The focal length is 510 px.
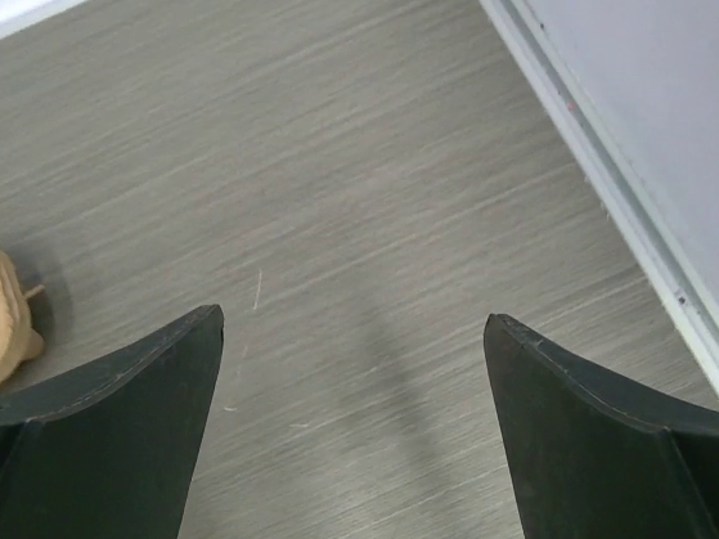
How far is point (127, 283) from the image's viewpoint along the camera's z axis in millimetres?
365

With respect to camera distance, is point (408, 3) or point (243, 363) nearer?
point (243, 363)

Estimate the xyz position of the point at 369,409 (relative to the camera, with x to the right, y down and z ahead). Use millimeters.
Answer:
(6, 89, 319)

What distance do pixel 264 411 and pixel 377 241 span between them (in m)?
0.14

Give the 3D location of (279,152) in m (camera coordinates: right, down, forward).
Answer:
(-0.060, -0.088, 0.376)

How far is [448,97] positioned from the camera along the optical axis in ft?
1.21

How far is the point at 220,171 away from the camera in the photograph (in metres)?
0.38

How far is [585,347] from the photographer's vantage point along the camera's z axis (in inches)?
12.28

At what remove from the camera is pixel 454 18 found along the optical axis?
38.7 cm

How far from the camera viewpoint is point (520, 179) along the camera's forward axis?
34.6 cm

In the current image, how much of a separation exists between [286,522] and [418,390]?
0.12 metres

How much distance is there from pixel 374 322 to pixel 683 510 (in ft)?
0.90

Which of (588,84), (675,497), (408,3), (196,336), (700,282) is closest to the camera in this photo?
(675,497)

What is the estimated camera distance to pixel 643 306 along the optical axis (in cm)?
31.4

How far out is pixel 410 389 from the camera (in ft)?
1.05

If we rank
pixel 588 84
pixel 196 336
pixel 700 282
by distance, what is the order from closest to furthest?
1. pixel 196 336
2. pixel 700 282
3. pixel 588 84

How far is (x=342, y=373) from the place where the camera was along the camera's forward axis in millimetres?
328

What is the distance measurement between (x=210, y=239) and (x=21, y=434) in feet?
1.02

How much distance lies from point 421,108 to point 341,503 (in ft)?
0.90

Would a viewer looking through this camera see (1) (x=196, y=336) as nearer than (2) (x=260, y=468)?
Yes

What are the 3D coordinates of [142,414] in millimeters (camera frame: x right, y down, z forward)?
(-42, 28, 97)

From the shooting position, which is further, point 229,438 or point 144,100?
point 144,100

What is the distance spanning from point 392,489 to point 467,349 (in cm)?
9.7
